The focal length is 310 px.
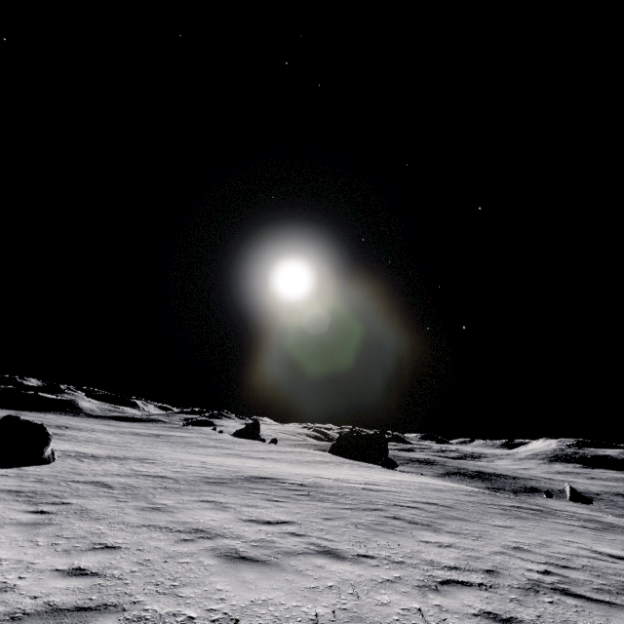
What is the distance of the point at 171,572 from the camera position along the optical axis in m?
4.63

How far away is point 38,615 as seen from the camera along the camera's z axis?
11.0ft

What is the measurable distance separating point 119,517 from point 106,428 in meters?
72.3

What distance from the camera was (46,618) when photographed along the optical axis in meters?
3.31

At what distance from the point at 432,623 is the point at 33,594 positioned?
4.88 meters

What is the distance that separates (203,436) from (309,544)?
76.1 meters

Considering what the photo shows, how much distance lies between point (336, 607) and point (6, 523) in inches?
263

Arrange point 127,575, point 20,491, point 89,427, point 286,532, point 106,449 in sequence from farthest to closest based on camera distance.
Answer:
point 89,427, point 106,449, point 20,491, point 286,532, point 127,575

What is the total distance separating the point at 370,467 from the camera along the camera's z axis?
38.8m

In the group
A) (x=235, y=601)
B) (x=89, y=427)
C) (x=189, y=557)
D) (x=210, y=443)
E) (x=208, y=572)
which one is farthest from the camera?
(x=89, y=427)

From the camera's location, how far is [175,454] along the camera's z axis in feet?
99.6

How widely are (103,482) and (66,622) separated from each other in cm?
1068

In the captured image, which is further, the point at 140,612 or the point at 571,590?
the point at 571,590

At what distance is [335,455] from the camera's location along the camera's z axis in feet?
197

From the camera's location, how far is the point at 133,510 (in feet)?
26.1

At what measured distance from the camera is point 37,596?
371 cm

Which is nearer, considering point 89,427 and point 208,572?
point 208,572

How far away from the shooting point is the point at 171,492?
35.2 ft

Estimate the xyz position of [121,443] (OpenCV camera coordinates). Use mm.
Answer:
(-23311, 16038, 38156)

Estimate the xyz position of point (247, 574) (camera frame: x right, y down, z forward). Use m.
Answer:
(-1.00, 4.04, 4.79)

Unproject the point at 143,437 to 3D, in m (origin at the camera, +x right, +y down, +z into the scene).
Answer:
(-28.96, 21.57, 53.72)

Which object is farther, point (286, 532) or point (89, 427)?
point (89, 427)

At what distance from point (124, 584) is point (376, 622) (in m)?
3.33
